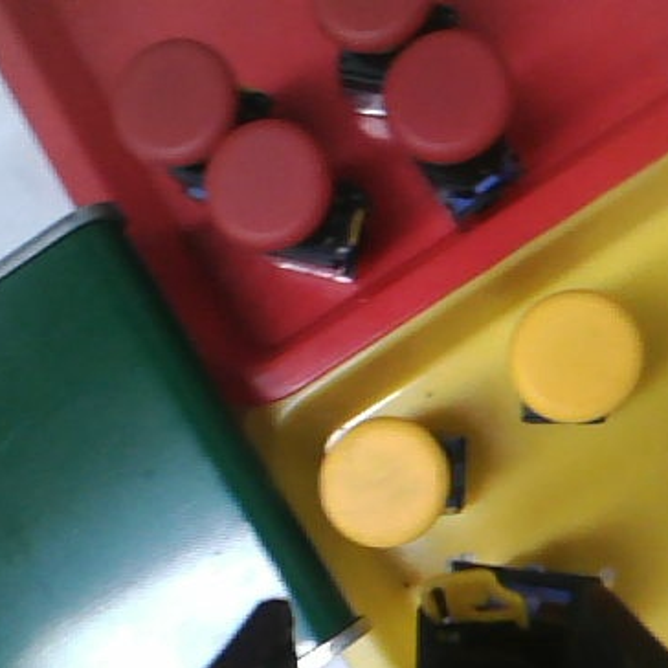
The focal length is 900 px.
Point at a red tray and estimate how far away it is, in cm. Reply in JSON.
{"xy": [617, 77], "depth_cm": 33.2}
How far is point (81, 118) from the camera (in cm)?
33.1
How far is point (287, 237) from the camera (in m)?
0.27
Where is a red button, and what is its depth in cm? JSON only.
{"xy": [450, 92], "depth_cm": 26.2}
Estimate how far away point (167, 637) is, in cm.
27.4
